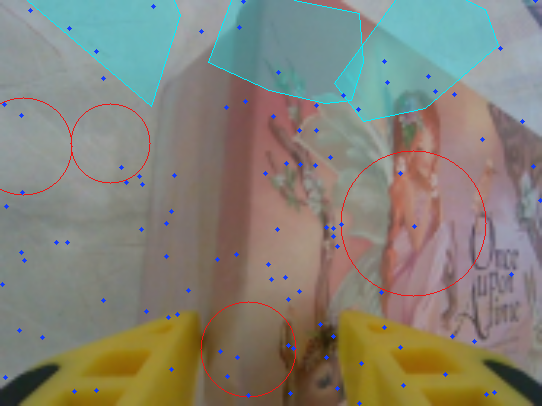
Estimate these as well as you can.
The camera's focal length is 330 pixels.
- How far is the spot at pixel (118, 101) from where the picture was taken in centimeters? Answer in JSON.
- {"value_cm": 14}
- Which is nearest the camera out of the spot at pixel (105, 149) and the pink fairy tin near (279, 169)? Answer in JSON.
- {"value": "pink fairy tin near (279, 169)"}
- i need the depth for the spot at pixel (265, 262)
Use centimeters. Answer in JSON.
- {"value_cm": 8}
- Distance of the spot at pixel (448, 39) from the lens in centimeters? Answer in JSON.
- {"value_cm": 31}
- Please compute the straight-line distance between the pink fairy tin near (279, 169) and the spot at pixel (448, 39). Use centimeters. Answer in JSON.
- {"value_cm": 32}
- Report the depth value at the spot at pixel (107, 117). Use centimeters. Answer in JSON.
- {"value_cm": 14}
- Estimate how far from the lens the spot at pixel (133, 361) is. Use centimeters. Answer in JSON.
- {"value_cm": 7}
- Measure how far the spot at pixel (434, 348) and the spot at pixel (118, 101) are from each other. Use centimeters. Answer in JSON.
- {"value_cm": 14}
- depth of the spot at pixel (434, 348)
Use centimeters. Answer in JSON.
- {"value_cm": 7}
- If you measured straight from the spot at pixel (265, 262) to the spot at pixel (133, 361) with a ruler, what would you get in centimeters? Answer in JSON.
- {"value_cm": 4}
